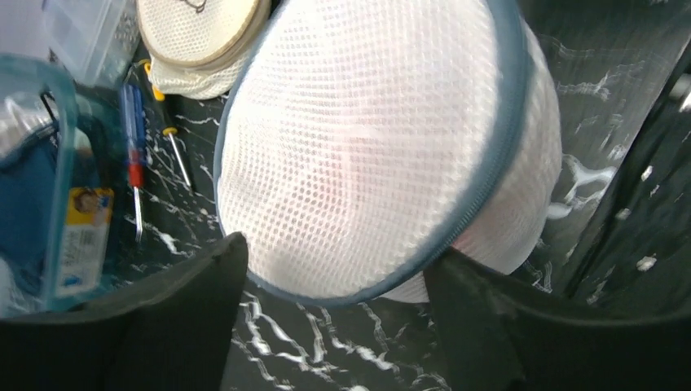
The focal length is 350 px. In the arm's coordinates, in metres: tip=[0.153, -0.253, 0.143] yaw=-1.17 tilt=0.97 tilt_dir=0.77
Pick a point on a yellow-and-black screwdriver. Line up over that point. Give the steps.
Yellow-and-black screwdriver: at (169, 130)
Spot straight below the gripper: (333, 240)
Error right in the picture ≈ -0.264 m
Error up in the picture ≈ 0.090 m
Picture right, in the arm's axes = (cos(yaw), sin(yaw)) = (cos(-1.17), sin(-1.17)) = (0.390, -0.921)
Picture up, in the arm's axes = (-sin(yaw), cos(yaw)) = (0.921, 0.390)
Move = error right * picture right + error up * picture up = -0.264 * (0.390, -0.921) + 0.090 * (0.921, 0.390) = (-0.020, 0.278) m
Target = tip + move = (0.153, -0.253) + (-0.020, 0.278) = (0.133, 0.025) m
Length of the move = sqrt((-0.020)^2 + 0.278^2) = 0.279 m
Lined up already (within 0.02 m)? 0.279 >= 0.02, so no
